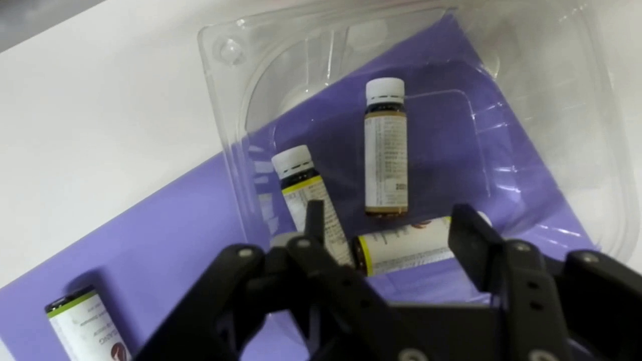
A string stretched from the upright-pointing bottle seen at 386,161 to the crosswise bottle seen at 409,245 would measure 4.8 cm.
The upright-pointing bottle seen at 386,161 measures 2.4 cm across.
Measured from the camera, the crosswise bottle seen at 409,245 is 20.3 cm away.
